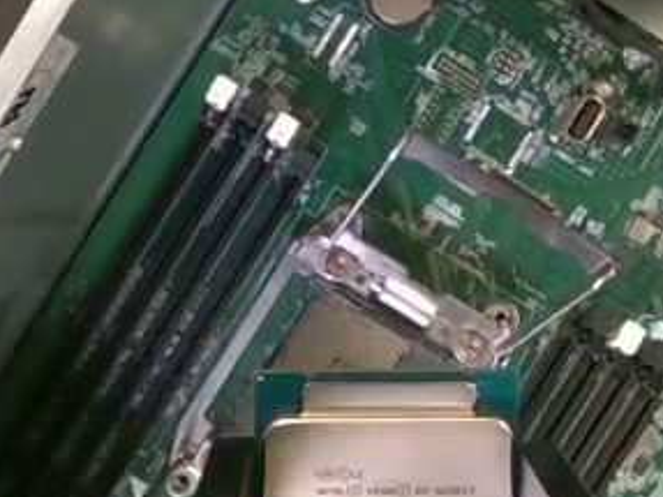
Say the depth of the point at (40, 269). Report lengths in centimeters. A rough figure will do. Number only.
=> 25
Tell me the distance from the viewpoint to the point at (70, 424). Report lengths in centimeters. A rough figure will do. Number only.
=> 27
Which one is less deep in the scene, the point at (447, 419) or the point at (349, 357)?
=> point at (447, 419)
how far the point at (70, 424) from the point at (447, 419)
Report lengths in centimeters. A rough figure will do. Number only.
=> 17
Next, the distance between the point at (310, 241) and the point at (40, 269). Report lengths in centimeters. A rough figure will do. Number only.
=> 8
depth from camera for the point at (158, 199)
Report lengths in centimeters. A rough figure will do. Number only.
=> 27
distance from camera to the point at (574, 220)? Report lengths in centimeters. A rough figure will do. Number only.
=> 27
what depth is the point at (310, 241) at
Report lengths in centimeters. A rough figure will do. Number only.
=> 27
